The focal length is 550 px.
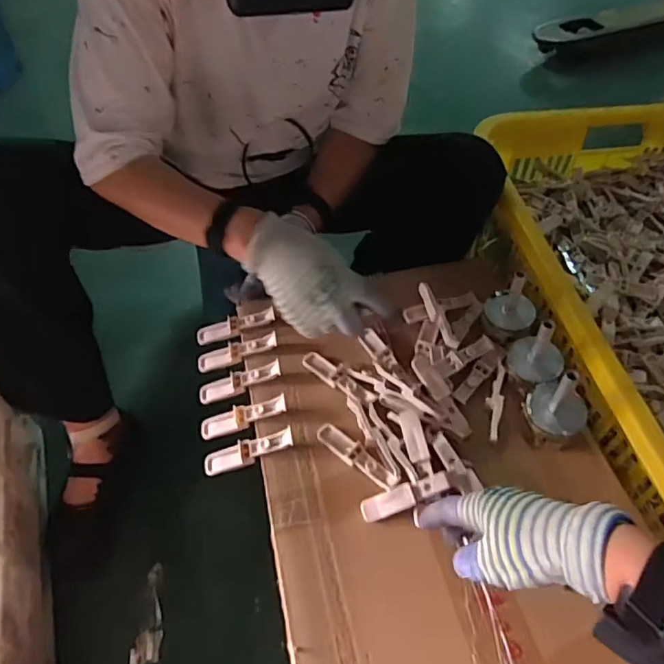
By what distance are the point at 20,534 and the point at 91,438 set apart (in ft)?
0.500

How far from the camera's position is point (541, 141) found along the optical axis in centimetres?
95.1

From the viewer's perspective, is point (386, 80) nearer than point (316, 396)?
No

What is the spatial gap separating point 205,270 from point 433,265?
49.6 cm

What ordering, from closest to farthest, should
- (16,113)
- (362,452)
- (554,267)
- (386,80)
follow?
(362,452), (554,267), (386,80), (16,113)

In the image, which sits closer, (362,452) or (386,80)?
(362,452)

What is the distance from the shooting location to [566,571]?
37.3 cm

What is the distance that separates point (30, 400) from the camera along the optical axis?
85.0cm

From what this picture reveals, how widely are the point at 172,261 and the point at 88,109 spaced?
535 mm

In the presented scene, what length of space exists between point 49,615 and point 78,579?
0.173ft

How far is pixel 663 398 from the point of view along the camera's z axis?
27.28 inches

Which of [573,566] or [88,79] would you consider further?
[88,79]

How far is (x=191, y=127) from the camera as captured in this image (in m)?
0.761

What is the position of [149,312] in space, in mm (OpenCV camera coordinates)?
(-359, -40, 1107)

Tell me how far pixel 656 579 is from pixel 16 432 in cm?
89.2

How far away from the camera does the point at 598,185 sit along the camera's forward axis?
96.3 centimetres

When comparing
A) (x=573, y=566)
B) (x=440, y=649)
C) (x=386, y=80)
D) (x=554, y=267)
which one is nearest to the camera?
(x=573, y=566)

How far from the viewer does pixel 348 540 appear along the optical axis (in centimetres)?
54.4

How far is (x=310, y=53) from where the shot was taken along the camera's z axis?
2.273ft

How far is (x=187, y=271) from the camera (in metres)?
1.144

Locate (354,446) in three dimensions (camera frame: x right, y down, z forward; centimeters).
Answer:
(2.4, 12.1, 59.1)

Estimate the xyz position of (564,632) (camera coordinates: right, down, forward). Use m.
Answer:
(0.208, 0.269, 0.497)

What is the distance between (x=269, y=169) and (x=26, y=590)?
69.0 cm
